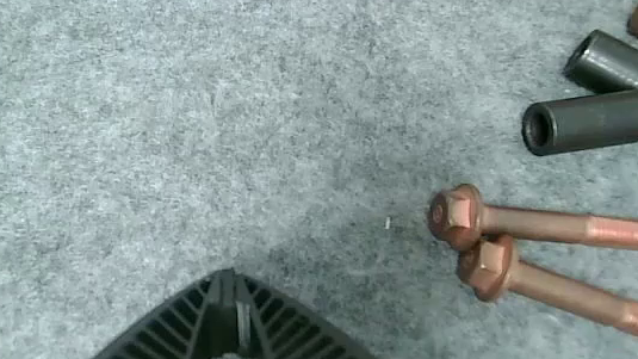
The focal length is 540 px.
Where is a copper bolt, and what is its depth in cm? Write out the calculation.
Pixel: (462, 217)
Opposite edges: (428, 217), (607, 217)
Apparent size = 607 - 428 = 179 px
Physical size ~ 5.5 cm
Distance from the camera = focal length * physical size / apparent size = 540 * 5.5 / 179 = 16.6 cm
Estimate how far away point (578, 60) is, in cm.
18.5
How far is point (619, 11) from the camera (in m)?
0.209
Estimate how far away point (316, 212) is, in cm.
17.2
